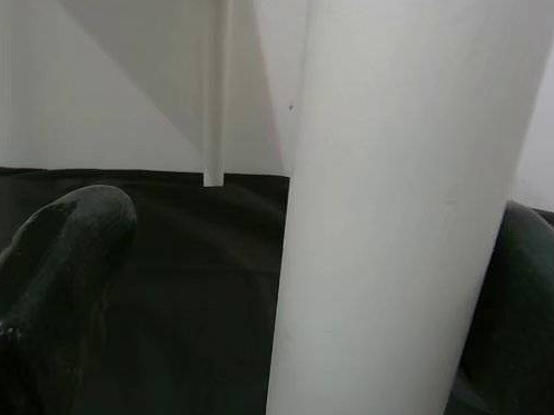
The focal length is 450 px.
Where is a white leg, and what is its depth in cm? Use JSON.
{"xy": [434, 9], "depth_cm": 5.9}
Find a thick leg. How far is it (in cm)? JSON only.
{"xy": [221, 11], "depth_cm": 54.4}
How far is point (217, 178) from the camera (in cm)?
60.5
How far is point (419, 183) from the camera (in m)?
0.06
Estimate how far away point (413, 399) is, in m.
0.07
